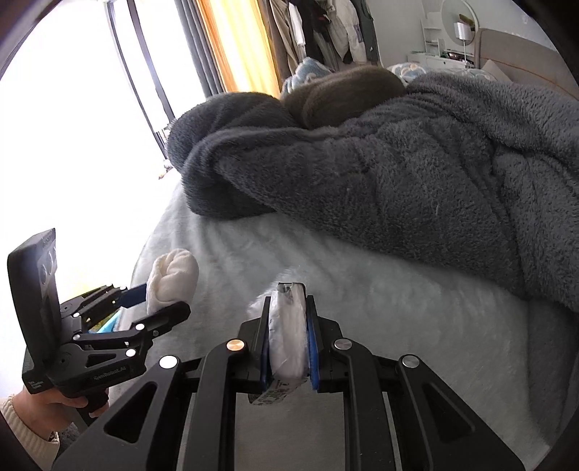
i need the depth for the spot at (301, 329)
3.6 inches
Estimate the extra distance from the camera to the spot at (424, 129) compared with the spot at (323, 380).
5.6 inches
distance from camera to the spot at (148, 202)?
60.8 inches
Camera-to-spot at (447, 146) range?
7.6 inches
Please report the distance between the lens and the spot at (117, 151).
49.0 inches
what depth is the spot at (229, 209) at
12.3 inches
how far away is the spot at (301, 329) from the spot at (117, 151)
76.3 inches
